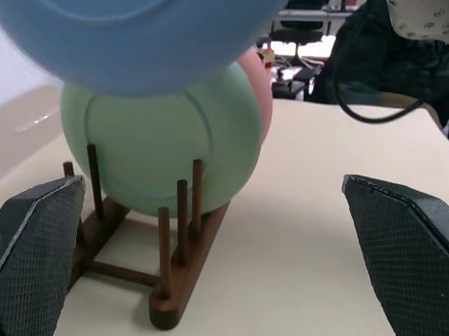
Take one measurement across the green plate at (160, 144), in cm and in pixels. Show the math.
Real size ≈ 17.2 cm
Endpoints: (73, 155), (259, 133)
Size in pixels = √((259 - 73)² + (155 - 133)²) = 187 px
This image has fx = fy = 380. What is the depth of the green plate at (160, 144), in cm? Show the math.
Depth = focal length · real size / size in pixels = 380 · 17.2 / 187 = 35.0 cm
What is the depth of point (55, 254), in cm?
8.0
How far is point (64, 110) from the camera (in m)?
0.339
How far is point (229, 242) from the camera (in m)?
0.358
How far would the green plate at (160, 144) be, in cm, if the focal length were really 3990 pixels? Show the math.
Depth = focal length · real size / size in pixels = 3990 · 17.2 / 187 = 367.0 cm
